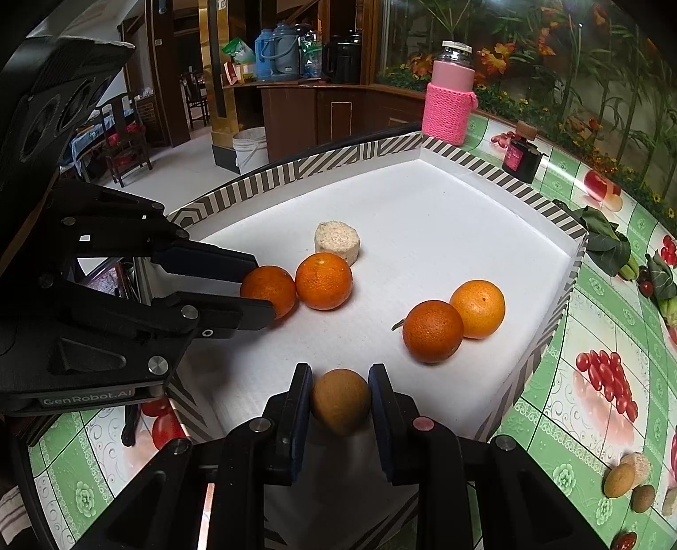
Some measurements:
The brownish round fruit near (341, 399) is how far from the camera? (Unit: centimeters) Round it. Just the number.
10

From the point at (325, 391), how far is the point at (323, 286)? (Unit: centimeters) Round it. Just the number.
6

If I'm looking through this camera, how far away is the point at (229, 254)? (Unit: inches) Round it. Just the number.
5

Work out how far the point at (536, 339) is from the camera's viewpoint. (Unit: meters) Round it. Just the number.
0.13

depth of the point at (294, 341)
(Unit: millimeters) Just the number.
140

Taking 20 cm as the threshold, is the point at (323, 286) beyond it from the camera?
no

